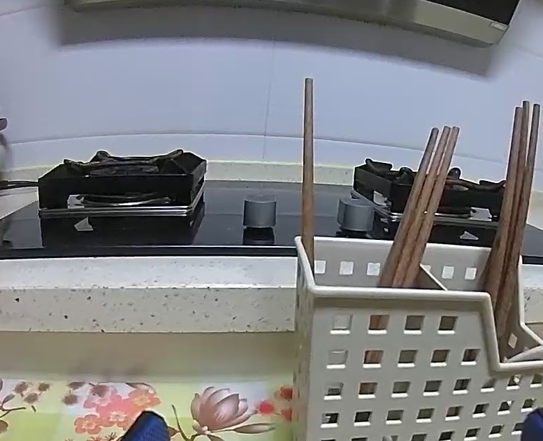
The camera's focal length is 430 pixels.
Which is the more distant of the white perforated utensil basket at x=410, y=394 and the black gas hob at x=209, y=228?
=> black gas hob
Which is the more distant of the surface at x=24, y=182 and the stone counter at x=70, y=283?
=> surface at x=24, y=182
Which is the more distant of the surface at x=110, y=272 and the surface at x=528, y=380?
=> surface at x=110, y=272
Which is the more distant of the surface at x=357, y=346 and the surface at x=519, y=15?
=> surface at x=519, y=15
